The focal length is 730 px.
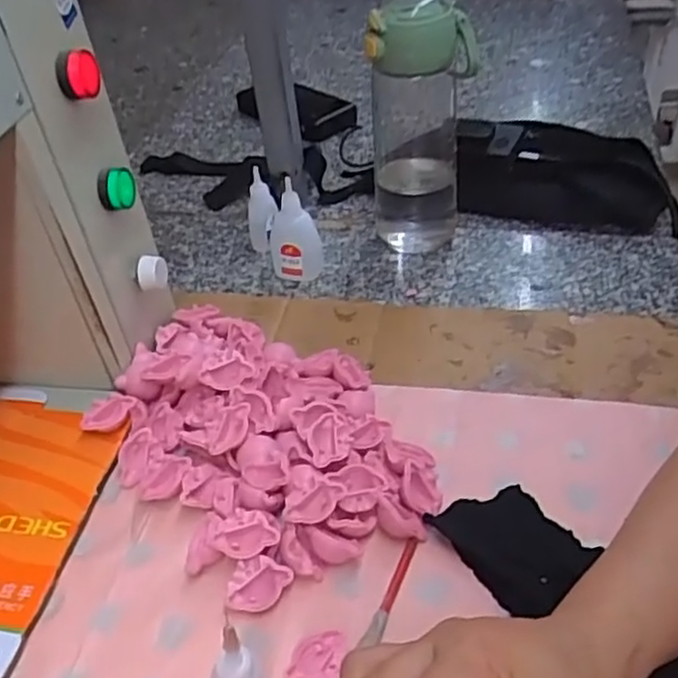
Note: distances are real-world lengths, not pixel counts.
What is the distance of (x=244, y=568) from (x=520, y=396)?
0.220m

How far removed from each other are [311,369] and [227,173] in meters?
0.347

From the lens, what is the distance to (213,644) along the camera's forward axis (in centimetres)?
38.7

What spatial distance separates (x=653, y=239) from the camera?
0.627 metres

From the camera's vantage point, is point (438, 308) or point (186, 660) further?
point (438, 308)

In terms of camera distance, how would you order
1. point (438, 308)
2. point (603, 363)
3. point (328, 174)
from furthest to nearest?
1. point (328, 174)
2. point (438, 308)
3. point (603, 363)

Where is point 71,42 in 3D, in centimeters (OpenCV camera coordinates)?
(-15.9, -17.6, 43.0)

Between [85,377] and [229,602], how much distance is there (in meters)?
0.212

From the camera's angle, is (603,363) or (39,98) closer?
(39,98)

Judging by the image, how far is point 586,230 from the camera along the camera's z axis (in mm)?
645

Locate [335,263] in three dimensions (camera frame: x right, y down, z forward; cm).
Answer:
(-0.3, -6.8, 65.1)

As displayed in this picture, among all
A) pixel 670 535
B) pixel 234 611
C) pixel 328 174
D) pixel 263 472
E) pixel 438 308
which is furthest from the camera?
pixel 328 174

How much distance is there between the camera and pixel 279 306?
0.612m

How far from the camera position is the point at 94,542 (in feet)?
1.461

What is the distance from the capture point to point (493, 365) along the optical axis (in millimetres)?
528

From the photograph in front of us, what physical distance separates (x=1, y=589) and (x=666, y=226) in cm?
58.4

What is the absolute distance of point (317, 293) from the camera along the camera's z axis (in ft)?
2.045

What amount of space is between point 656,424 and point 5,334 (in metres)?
0.439

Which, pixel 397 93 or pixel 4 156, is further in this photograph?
pixel 397 93

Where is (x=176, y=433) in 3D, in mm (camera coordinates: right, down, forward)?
(-109, 64, 485)

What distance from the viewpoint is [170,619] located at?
0.400m

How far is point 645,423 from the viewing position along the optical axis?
0.474 meters

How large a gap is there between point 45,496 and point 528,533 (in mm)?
295
